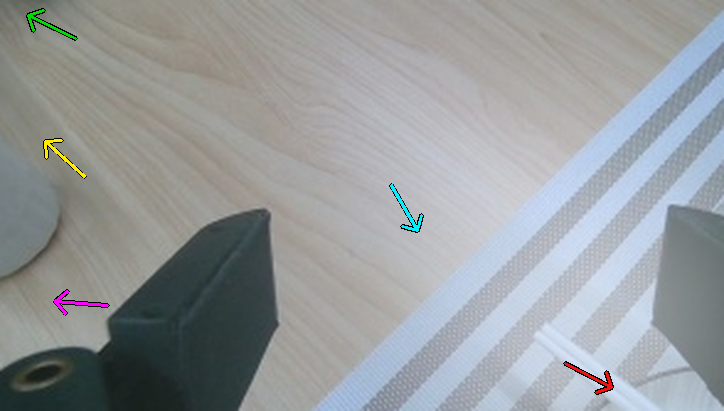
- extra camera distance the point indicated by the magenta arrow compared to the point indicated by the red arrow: 0.076 metres
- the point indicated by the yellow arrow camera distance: 0.311 metres
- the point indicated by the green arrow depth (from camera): 0.358 metres
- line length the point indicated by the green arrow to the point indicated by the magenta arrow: 0.199 metres
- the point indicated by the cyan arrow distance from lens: 0.268 metres
